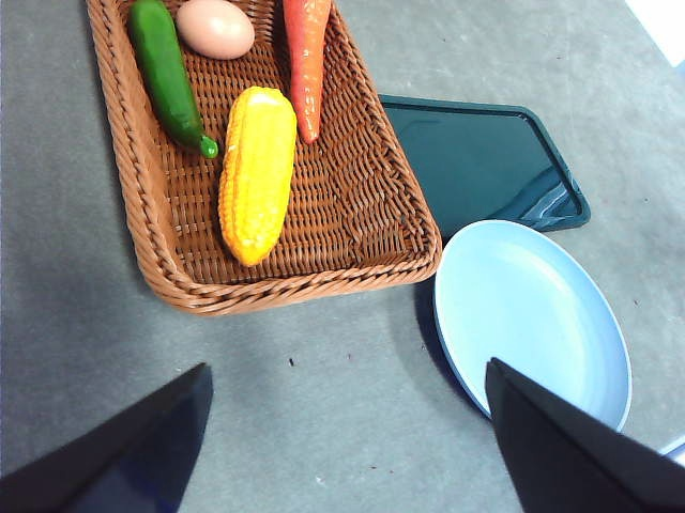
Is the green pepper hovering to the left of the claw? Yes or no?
yes

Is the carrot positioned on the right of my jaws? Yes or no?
no

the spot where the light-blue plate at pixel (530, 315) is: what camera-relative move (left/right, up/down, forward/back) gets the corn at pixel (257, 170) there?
right: 8.7 inches, then down: 4.2 inches, then forward: 5.1 inches

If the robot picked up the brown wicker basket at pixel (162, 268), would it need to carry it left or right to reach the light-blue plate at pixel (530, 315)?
right

